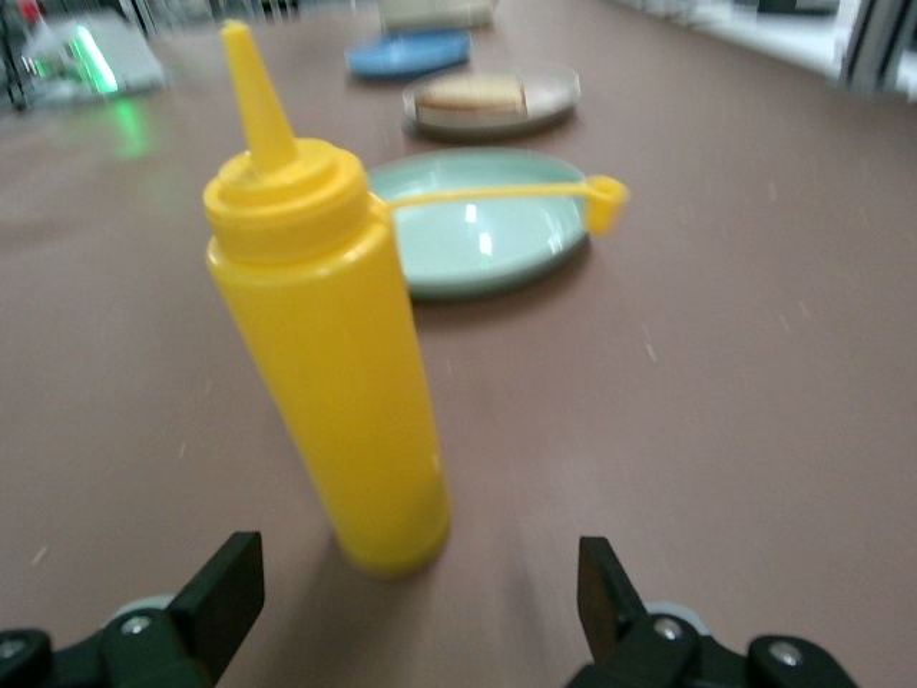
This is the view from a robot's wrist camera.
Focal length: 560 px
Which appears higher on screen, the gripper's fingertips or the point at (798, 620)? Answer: the gripper's fingertips
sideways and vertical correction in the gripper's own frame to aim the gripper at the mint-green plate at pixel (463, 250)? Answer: right by 1.4 cm and up by 10.0 cm
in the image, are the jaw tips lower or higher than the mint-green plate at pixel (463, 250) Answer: lower
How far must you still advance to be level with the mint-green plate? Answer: about 23.2 cm
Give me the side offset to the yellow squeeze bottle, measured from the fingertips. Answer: left by 2.4 cm
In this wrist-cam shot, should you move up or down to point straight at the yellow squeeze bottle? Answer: up
